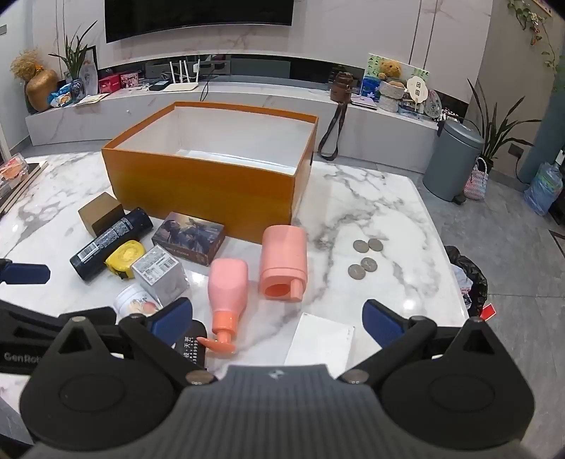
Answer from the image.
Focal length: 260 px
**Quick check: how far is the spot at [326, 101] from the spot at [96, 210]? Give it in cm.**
In the real scene, the spot at [326, 101] and the spot at [96, 210] are separated by 121.6 centimeters, point to point.

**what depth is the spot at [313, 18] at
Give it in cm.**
Relative to the camera, the spot at [313, 18] sits at a depth of 105.4 centimeters.

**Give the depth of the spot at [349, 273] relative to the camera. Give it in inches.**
In camera coordinates, the spot at [349, 273] has a depth of 13.1 inches.

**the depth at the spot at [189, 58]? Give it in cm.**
The spot at [189, 58] is at a depth of 128.4 centimeters.

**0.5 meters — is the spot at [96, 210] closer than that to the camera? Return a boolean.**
true

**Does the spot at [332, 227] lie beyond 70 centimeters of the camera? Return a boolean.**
false

